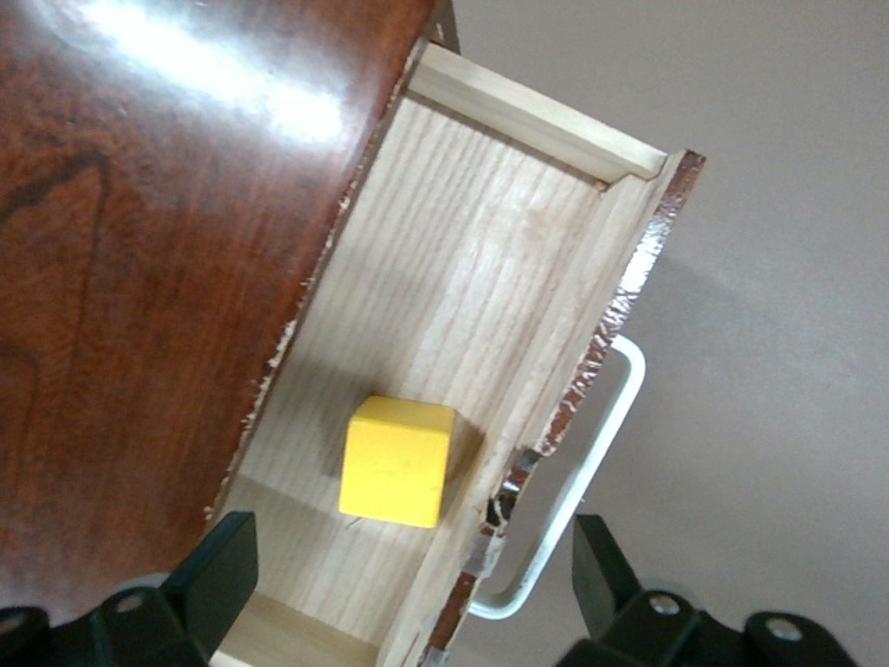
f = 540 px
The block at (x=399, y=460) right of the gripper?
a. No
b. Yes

a

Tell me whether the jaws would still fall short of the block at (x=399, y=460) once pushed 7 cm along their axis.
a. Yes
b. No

a

